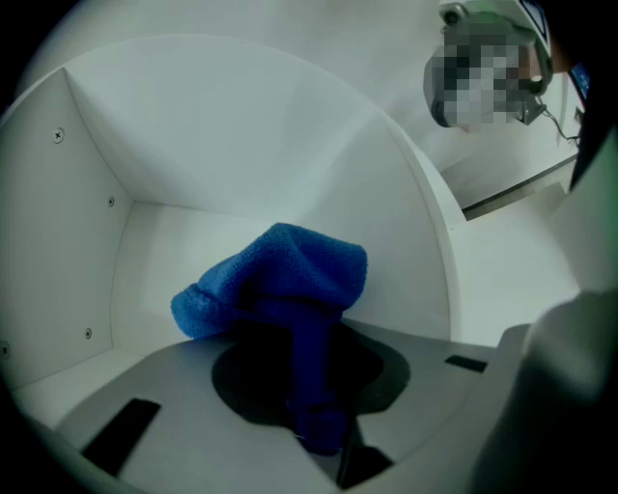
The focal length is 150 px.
distance from camera to the white shelf at (193, 226) (cm) = 21.1
more distant: the surface at (224, 335) or the surface at (258, 161) = surface at (258, 161)
depth order the surface at (191, 181) vs the surface at (184, 233) - farther = surface at (184, 233)
Distance (the white shelf at (193, 226), the surface at (256, 154)) (cm) = 17.2
depth of the surface at (210, 308) (cm) = 6.2
the surface at (221, 145) distance from lens (cm) = 11.8
depth of the surface at (256, 154) (cm) = 13.7
